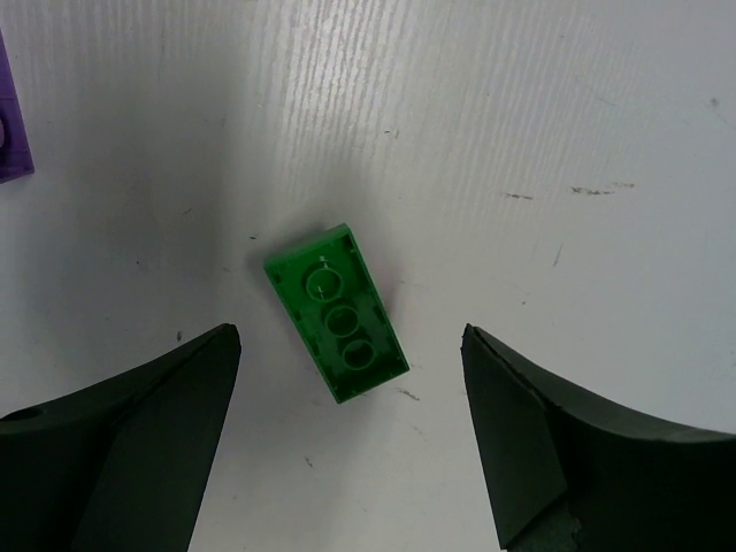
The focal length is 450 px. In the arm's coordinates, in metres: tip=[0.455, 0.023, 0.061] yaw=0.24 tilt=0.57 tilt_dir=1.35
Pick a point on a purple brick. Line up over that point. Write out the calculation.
Purple brick: at (13, 128)
Going straight down, the gripper lands at: (339, 312)
Offset right in the image ≈ -0.099 m
Offset up in the image ≈ 0.063 m
Image right, in the arm's axes = (cos(yaw), sin(yaw)) = (cos(0.24), sin(0.24)) = (0.971, 0.238)
Image up, in the arm's axes = (-sin(yaw), cos(yaw)) = (-0.238, 0.971)
Move = offset right × image right + offset up × image up = -0.099 × (0.971, 0.238) + 0.063 × (-0.238, 0.971) = (-0.111, 0.038) m
New position = tip + move = (0.455, 0.023) + (-0.111, 0.038) = (0.344, 0.061) m
Length of the move = √((-0.111)² + 0.038²) = 0.117 m
Lined up to begin with (within 0.02 m)? 0.117 ≥ 0.02, so no
